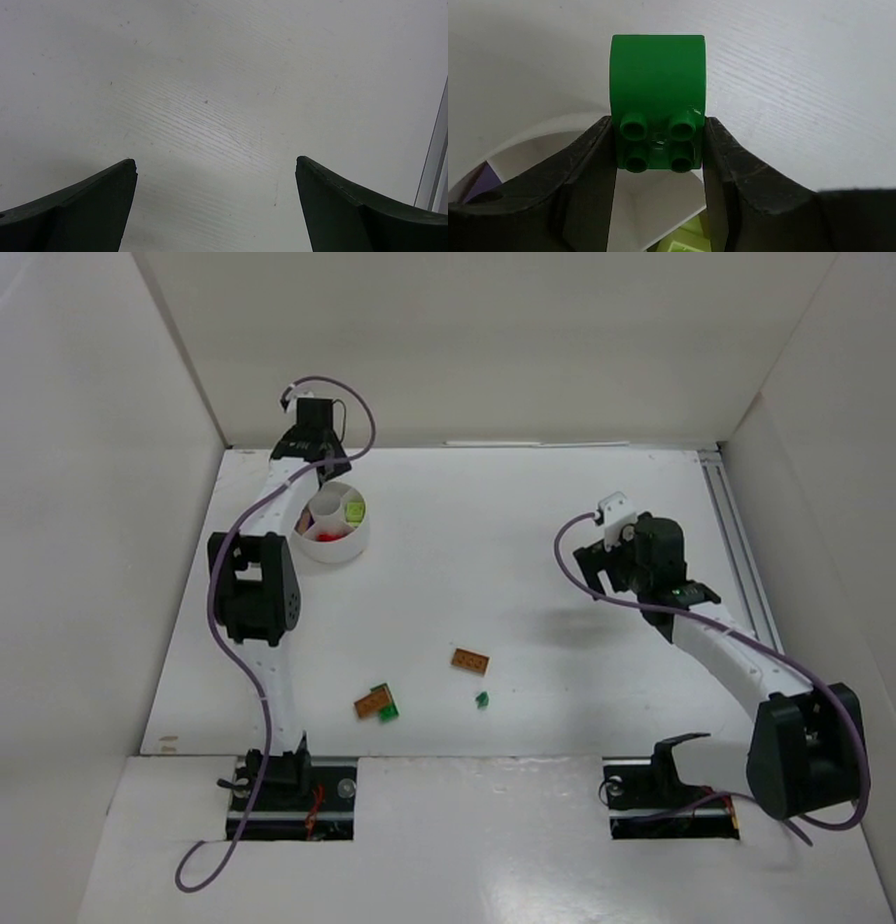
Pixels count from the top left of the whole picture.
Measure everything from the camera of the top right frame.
(1) What is the Euclidean distance from the gripper fingertips to the green brick near [658, 93]?
Solution: 23 millimeters.
